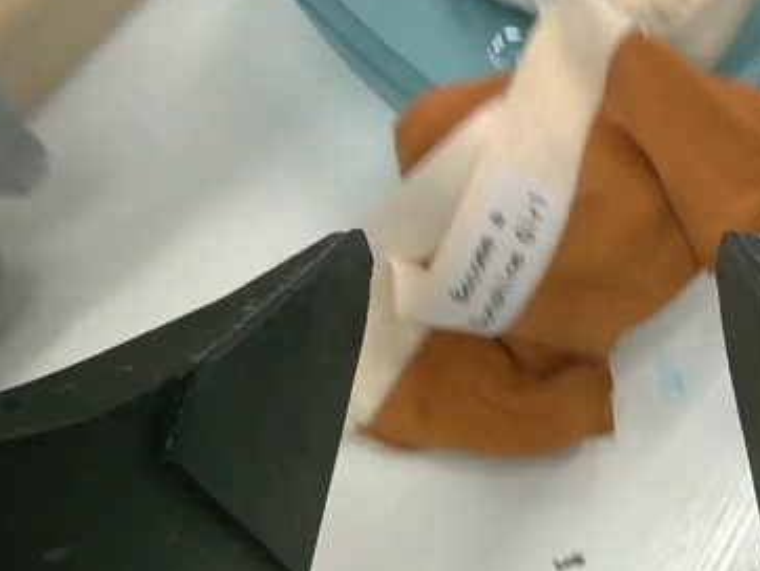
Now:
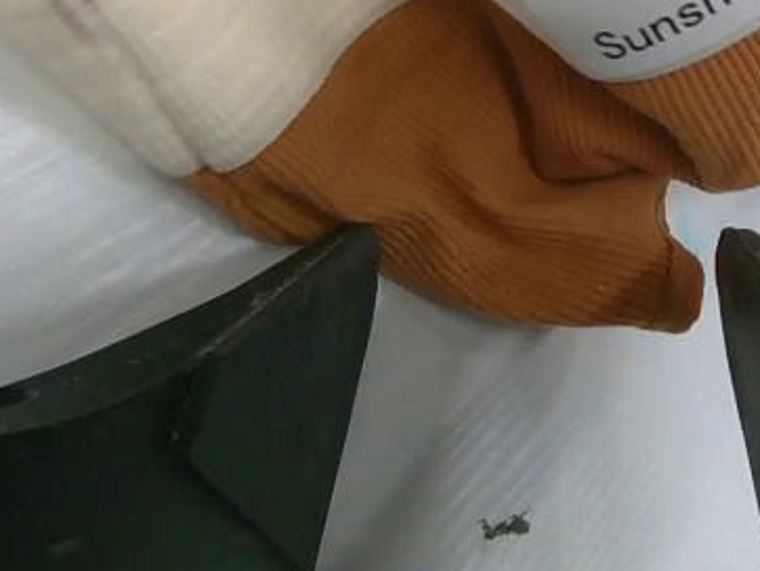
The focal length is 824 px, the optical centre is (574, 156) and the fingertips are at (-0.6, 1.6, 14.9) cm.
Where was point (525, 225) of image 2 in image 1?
[518, 406]
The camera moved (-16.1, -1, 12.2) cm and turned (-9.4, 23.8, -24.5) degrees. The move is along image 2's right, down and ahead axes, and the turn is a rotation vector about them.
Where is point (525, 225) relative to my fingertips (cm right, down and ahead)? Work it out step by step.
Same point in image 1: (518, 406)
Lens distortion: small
Corrected for the turn = (518, 406) rotated by (9.4, -23.8, 24.5) degrees = (74, 163)
Disparity in x = 74 - 525 = -451 px
Pixels from centre = 74 - 574 = -500 px
Depth = (focal length * move right - pixels from centre * move ahead) / disparity = (824 * (-16.1) - (-500) * 12.2) / (-451) = (-13266.4 - (-6100)) / (-451) = -7166.4 / (-451) = 15.9 cm
Right of the camera = (x - centre x) * depth / focal length = (525 - 574) * 15.9 / 824 = -0.9 cm
Down from the camera = (y - centre y) * depth / focal length = (225 - 156) * 15.9 / 824 = 1.3 cm
From the fingertips = (right, down, depth) - fingertips = (-0.9, 1.3, 15.9) - (-0.6, 1.6, 14.9) = (-0.3, -0.3, 1.0) cm
If I closed now, would that point be between the fingertips? maybe
